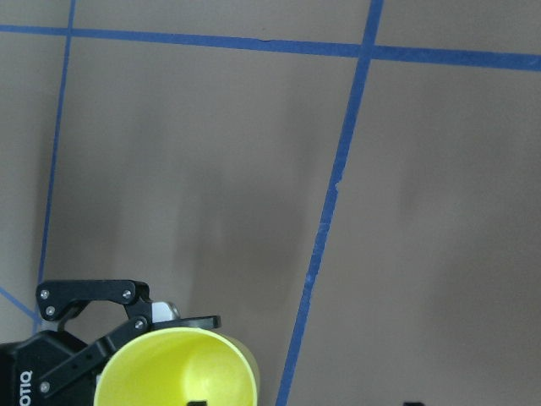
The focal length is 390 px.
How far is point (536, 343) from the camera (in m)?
0.246
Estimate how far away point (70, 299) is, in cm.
23.1
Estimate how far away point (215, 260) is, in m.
0.382
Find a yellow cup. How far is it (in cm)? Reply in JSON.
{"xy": [179, 365], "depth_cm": 23.7}
